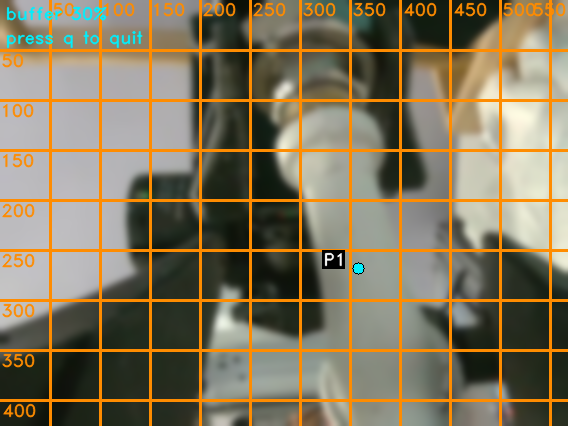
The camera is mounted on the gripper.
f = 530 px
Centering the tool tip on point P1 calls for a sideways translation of 0.2cm right.
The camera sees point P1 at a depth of 10.7cm.
